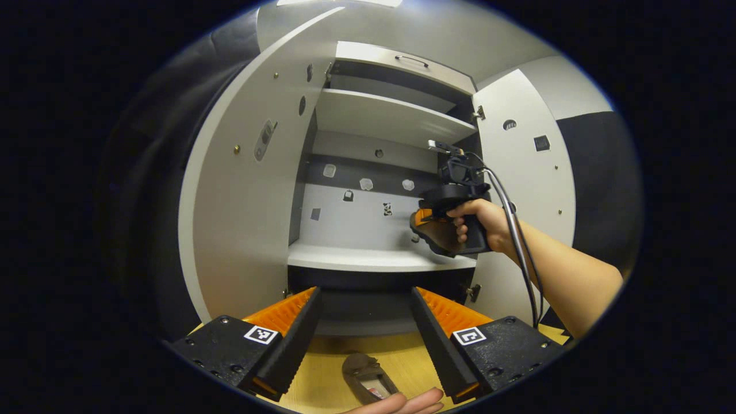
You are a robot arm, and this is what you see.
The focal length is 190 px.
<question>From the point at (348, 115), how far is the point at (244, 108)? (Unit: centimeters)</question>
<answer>Around 46.5 cm, point to point.</answer>
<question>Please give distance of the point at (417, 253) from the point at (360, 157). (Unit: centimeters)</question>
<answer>About 41.2 cm apart.</answer>
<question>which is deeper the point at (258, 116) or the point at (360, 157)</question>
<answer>The point at (360, 157) lies farther out.</answer>
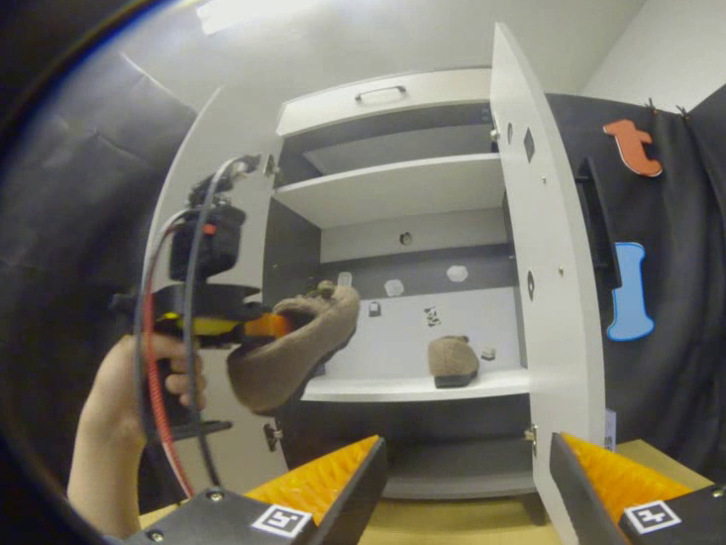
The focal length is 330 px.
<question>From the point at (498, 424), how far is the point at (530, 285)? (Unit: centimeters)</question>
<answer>Around 48.5 cm, point to point.</answer>
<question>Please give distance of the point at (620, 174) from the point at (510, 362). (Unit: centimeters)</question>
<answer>About 75.0 cm apart.</answer>
